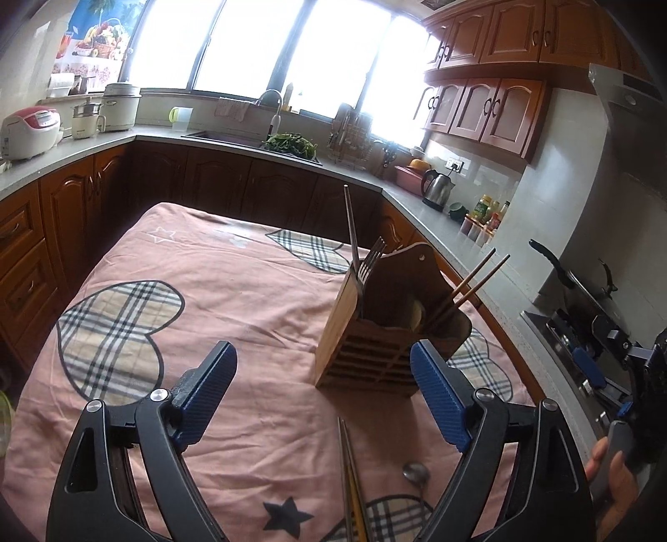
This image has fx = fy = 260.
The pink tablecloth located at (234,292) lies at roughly 0.377 m from the camera.
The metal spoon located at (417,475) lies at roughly 0.208 m from the camera.
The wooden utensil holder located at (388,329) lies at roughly 0.241 m from the camera.
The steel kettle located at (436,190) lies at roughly 1.409 m from the camera.
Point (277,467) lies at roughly 0.190 m from the camera.
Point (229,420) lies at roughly 0.215 m from the camera.
